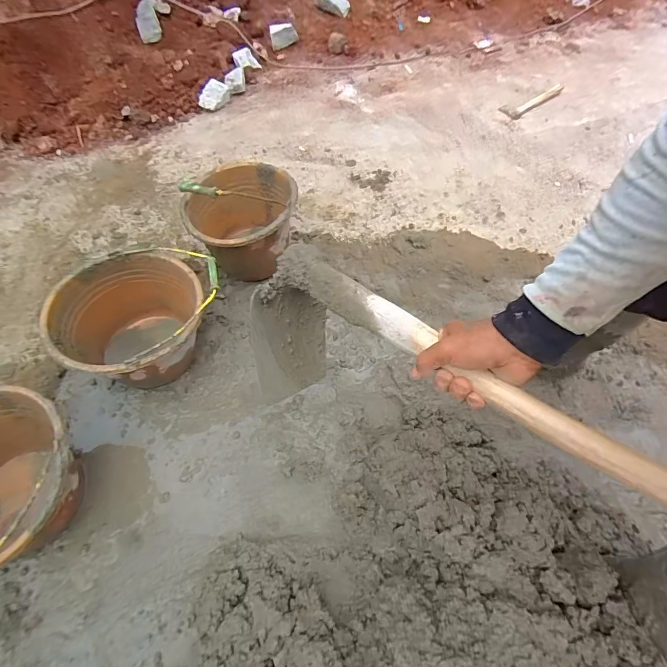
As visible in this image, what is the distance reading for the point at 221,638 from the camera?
0.581 m

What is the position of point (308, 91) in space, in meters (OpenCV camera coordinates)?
(-0.098, -0.937, 1.519)

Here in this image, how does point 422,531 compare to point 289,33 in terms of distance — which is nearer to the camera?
point 422,531

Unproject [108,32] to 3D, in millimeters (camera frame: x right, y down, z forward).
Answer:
(-826, -1104, 1439)

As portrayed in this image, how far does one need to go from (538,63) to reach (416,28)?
22.23 inches

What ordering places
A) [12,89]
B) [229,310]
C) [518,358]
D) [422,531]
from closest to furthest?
[518,358] < [422,531] < [229,310] < [12,89]

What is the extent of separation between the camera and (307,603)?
58.8 centimetres

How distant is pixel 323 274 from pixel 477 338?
0.235m

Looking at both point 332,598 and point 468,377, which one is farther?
point 332,598

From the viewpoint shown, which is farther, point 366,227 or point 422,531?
point 366,227

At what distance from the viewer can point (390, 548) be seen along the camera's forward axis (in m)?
0.671

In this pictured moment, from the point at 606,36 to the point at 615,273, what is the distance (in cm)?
217.3

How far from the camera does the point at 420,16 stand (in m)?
1.813

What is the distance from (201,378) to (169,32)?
142.8cm

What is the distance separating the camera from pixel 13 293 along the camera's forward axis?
959 mm

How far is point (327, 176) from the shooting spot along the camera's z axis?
4.068ft

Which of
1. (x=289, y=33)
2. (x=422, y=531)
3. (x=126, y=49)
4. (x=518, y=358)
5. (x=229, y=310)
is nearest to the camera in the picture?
(x=518, y=358)

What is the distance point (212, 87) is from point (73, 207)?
0.664 m

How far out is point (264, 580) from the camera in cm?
62.2

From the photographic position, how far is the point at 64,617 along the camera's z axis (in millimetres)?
635

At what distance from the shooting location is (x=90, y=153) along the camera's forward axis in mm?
1262

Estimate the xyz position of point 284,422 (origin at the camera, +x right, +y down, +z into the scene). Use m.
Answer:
(-0.100, 0.182, 0.803)

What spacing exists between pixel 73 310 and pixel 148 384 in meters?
0.203
